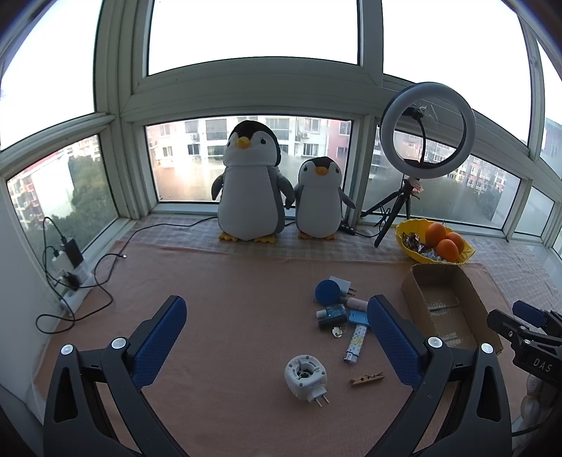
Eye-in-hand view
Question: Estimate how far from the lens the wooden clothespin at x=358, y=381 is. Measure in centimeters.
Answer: 25.7 centimeters, roughly.

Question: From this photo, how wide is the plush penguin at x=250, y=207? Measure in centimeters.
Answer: About 19.3 centimeters.

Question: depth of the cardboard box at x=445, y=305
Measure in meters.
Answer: Looks like 0.362 meters.

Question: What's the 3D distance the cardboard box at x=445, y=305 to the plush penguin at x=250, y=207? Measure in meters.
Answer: The distance is about 0.528 meters.

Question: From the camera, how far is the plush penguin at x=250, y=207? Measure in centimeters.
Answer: Estimated at 51.8 centimeters.

